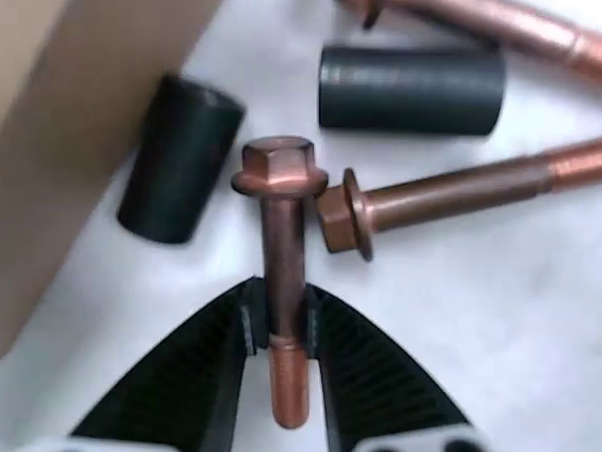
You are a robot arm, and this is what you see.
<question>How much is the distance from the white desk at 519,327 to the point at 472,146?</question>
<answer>4.9 cm</answer>
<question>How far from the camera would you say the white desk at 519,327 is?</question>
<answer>12.4 cm</answer>
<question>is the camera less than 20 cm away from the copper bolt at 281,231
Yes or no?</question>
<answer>yes</answer>
